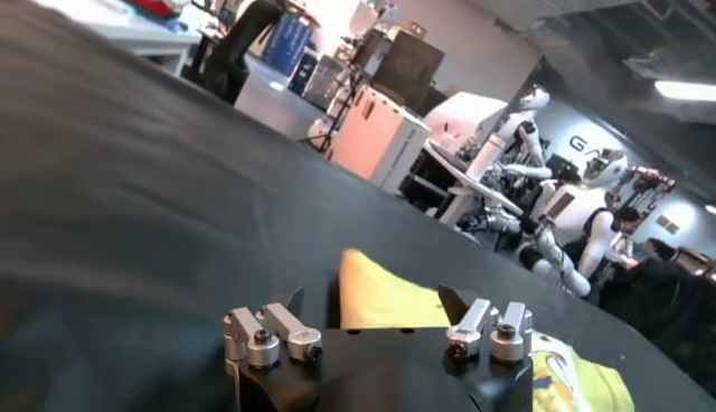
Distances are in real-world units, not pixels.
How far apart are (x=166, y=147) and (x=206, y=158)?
3.7cm

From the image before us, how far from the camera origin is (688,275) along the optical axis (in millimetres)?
2537

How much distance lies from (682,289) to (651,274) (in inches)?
8.15

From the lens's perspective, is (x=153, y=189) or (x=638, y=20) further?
(x=638, y=20)

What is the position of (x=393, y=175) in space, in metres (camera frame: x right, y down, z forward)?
(0.119, -0.110, 1.258)

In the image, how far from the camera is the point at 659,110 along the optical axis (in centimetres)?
608.2

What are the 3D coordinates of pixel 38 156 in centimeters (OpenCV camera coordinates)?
(-20.2, -3.2, 23.0)

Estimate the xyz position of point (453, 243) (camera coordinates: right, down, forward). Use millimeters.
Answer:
(147, 55, 569)

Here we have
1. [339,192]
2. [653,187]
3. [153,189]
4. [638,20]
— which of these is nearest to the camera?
[153,189]

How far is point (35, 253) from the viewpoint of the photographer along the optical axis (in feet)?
0.564

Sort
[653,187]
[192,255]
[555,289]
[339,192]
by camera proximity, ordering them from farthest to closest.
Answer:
[653,187], [555,289], [339,192], [192,255]

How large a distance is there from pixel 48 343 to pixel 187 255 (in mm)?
89

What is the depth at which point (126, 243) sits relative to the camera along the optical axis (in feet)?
0.686

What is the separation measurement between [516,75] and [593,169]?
5.749 meters

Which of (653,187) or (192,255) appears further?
(653,187)

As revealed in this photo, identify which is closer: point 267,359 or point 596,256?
point 267,359

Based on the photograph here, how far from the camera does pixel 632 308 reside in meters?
2.765

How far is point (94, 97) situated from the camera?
0.335 m

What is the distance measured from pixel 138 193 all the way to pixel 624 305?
137.31 inches

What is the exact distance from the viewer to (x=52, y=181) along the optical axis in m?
0.217

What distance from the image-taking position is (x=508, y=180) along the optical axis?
3.002 metres

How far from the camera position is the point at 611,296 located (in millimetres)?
2971

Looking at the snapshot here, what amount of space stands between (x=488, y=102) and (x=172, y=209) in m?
2.596
